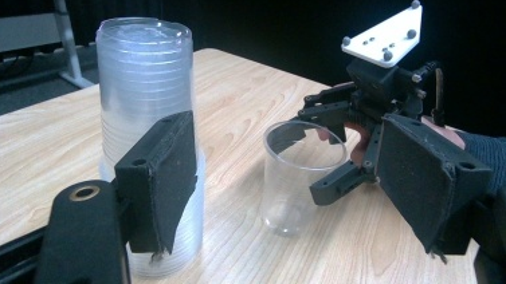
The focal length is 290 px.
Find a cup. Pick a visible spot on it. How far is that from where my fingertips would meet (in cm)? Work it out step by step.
Where the fingertips would meet: pixel (285, 142), depth ≈ 11.4 cm
Cup: pixel (306, 152), depth ≈ 27.8 cm
Forward = object depth - fingertip depth = 27.8 - 11.4 = 16.4 cm
Right of the fingertips ≈ 3.4 cm
Down from the fingertips ≈ 2.0 cm
Total distance = √(forward² + right² + down²) = √(16.4² + 3.4² + 2.0²) = 16.9 cm
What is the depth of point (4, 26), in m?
1.318
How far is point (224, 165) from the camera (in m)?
0.352
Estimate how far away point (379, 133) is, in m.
0.251
